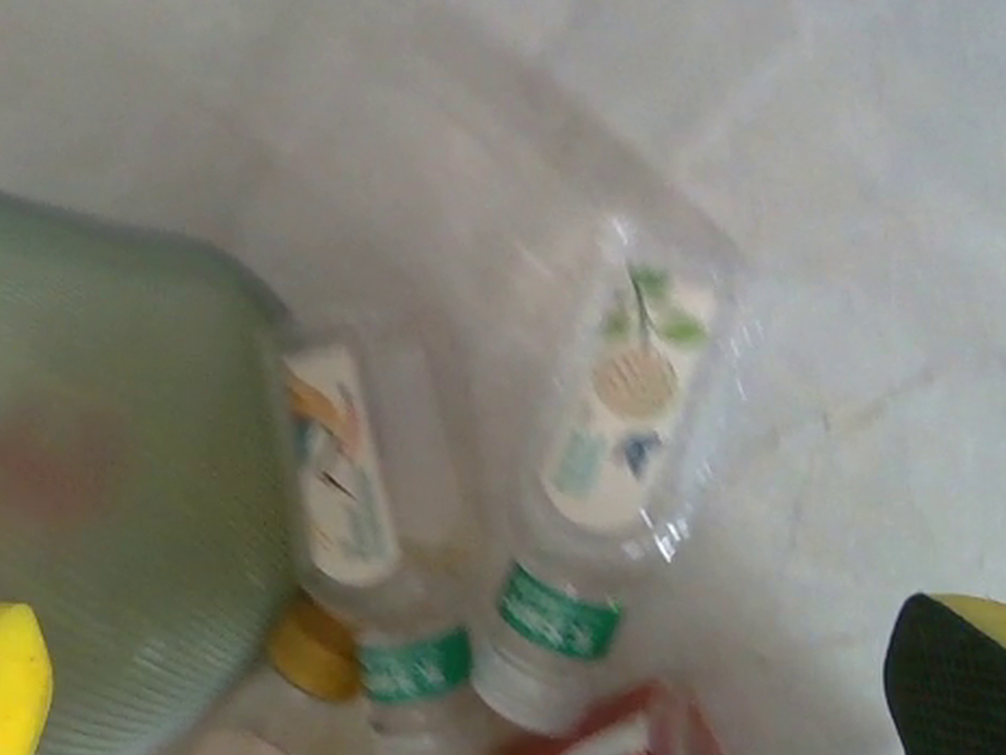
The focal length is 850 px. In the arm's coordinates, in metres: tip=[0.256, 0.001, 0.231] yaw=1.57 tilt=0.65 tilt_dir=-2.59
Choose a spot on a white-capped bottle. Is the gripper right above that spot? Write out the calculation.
White-capped bottle: pixel (615, 477)
Going straight down, the gripper lands at: (679, 482)
Offset right in the picture ≈ -0.017 m
Offset up in the picture ≈ 0.002 m
Picture right, in the arm's axes = (cos(yaw), sin(yaw)) = (cos(1.57), sin(1.57)) = (0.001, 1.000)
Picture up, in the arm's axes = (-sin(yaw), cos(yaw)) = (-1.000, 0.001)
Move = offset right · picture right + offset up · picture up = -0.017 · (0.001, 1.000) + 0.002 · (-1.000, 0.001) = (-0.002, -0.017) m
Target = tip + move = (0.256, 0.001) + (-0.002, -0.017) = (0.254, -0.016) m
Distance to move = √((-0.002)² + (-0.017)²) = 0.017 m
Lined up (within 0.02 m)? 0.017 < 0.02, so yes
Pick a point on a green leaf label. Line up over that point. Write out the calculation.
Green leaf label: pixel (427, 667)
Going straight down, the gripper lands at: (679, 482)
Offset right in the picture ≈ -0.086 m
Offset up in the picture ≈ -0.064 m
Picture right, in the arm's axes = (cos(yaw), sin(yaw)) = (cos(1.57), sin(1.57)) = (0.001, 1.000)
Picture up, in the arm's axes = (-sin(yaw), cos(yaw)) = (-1.000, 0.001)
Move = offset right · picture right + offset up · picture up = -0.086 · (0.001, 1.000) + (-0.064) · (-1.000, 0.001) = (0.064, -0.086) m
Target = tip + move = (0.256, 0.001) + (0.064, -0.086) = (0.320, -0.085) m
Distance to move = √(0.064² + (-0.086)²) = 0.107 m
Already lined up (within 0.02 m)? 0.107 ≥ 0.02, so no
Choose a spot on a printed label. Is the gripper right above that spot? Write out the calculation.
Printed label: pixel (355, 548)
Going straight down, the gripper lands at: (679, 482)
Offset right in the picture ≈ -0.104 m
Offset up in the picture ≈ -0.023 m
Picture right, in the arm's axes = (cos(yaw), sin(yaw)) = (cos(1.57), sin(1.57)) = (0.001, 1.000)
Picture up, in the arm's axes = (-sin(yaw), cos(yaw)) = (-1.000, 0.001)
Move = offset right · picture right + offset up · picture up = -0.104 · (0.001, 1.000) + (-0.023) · (-1.000, 0.001) = (0.023, -0.104) m
Target = tip + move = (0.256, 0.001) + (0.023, -0.104) = (0.279, -0.103) m
Distance to move = √(0.023² + (-0.104)²) = 0.107 m
Lined up (within 0.02 m)? 0.107 ≥ 0.02, so no
